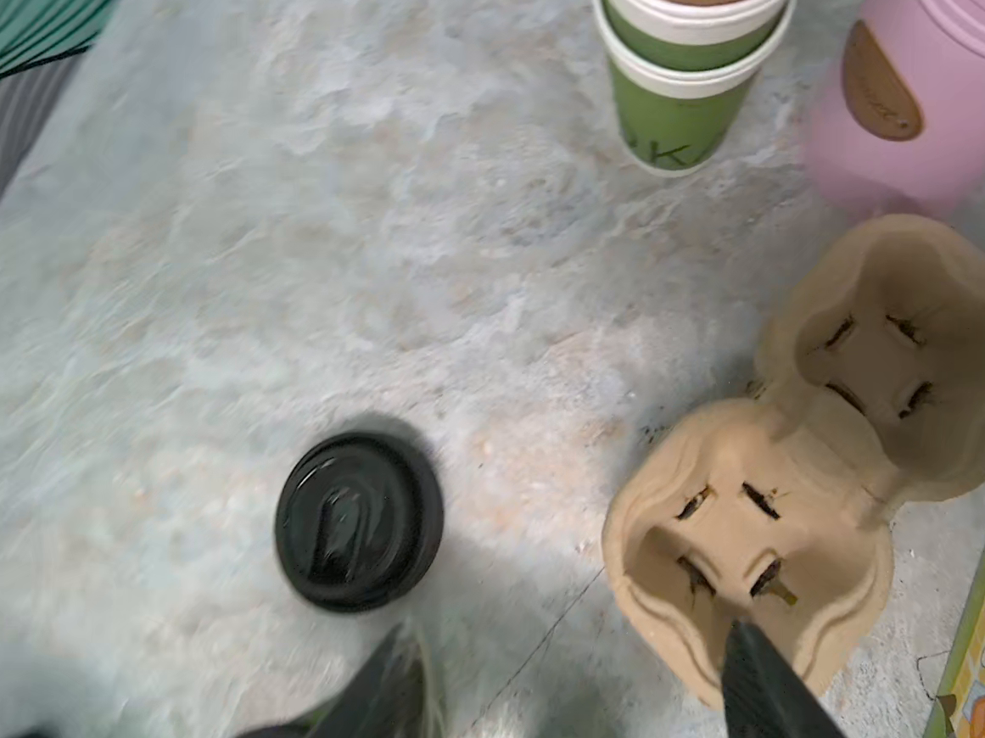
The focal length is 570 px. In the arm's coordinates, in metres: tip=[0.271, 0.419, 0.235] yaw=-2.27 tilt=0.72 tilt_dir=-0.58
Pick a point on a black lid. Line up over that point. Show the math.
Black lid: pixel (357, 509)
Spot straight below the gripper: (601, 552)
Offset right in the image ≈ -0.129 m
Offset up in the image ≈ 0.015 m
Image right, in the arm's axes = (cos(yaw), sin(yaw)) = (cos(-2.27), sin(-2.27)) = (-0.644, -0.765)
Image up, in the arm's axes = (-sin(yaw), cos(yaw)) = (0.765, -0.644)
Move = offset right * image right + offset up * image up = -0.129 * (-0.644, -0.765) + 0.015 * (0.765, -0.644) = (0.095, 0.089) m
Goal = tip + move = (0.271, 0.419) + (0.095, 0.089) = (0.366, 0.508) m
Distance to move = sqrt(0.095^2 + 0.089^2) = 0.130 m
Lined up before the move (within 0.02 m)? 0.130 >= 0.02, so no
